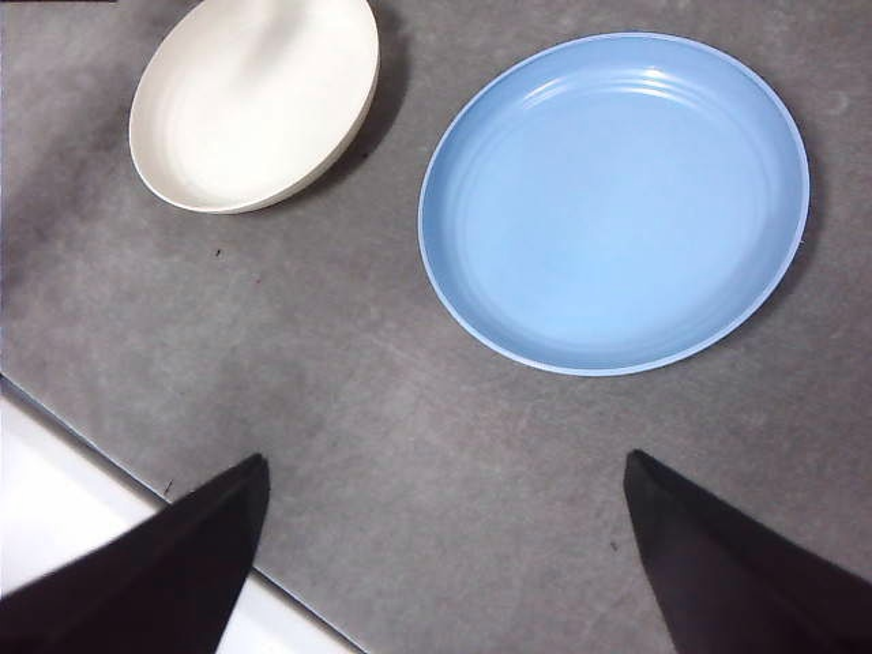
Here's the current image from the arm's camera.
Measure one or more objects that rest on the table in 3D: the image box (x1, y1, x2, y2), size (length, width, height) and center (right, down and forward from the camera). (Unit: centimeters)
blue plate: [418, 33, 809, 375]; [19.5, 19.2, 2.4]; [9.0, -6.9, 33.8] cm

